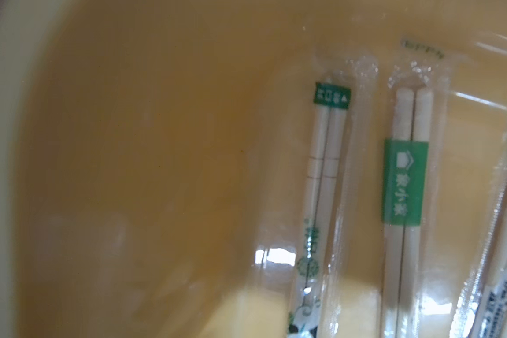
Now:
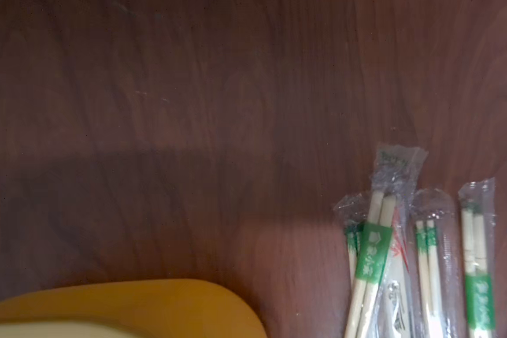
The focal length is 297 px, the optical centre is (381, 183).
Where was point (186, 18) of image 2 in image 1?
out of view
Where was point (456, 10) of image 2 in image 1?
out of view
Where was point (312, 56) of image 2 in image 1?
out of view
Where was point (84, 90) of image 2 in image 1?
out of view
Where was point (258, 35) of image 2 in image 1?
out of view
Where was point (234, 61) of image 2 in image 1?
out of view
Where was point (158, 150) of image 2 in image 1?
out of view
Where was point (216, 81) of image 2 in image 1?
out of view
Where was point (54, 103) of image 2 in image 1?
out of view
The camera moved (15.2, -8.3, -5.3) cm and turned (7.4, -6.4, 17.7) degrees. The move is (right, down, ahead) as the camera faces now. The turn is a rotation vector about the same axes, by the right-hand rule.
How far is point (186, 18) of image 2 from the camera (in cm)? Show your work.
Match in image 1: out of view, so can't triangulate
Depth ≈ 13.6 cm
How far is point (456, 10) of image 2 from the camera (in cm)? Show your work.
Match in image 1: out of view, so can't triangulate
Depth ≈ 13.5 cm
